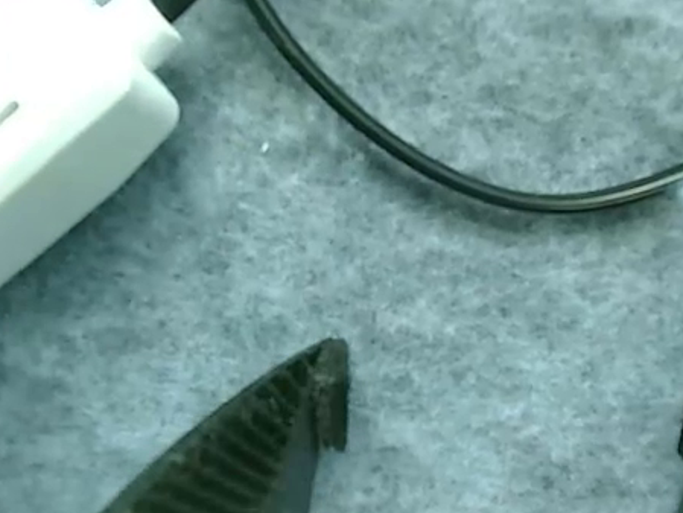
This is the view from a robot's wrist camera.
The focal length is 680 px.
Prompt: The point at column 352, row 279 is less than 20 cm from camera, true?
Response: Yes.

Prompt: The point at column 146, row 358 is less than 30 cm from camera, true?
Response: Yes.

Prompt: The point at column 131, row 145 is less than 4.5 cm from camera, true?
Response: No.

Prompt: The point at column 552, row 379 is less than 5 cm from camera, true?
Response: No.

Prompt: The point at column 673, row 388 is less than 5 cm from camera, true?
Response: No.

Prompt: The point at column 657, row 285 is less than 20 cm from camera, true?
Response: Yes.

